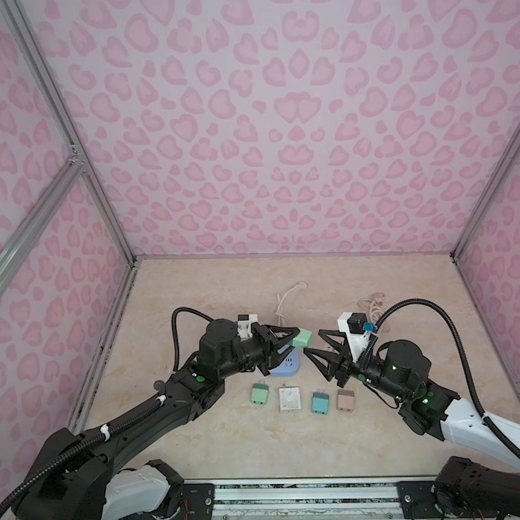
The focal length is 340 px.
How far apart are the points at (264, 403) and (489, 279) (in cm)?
81.7
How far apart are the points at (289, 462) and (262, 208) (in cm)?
74.1
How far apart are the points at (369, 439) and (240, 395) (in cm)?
34.1
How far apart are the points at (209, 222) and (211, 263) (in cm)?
14.9
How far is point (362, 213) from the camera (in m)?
1.14
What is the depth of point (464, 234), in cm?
119.1
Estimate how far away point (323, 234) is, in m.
1.20
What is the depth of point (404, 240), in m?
1.23
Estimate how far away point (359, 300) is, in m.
1.10
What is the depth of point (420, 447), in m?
0.83
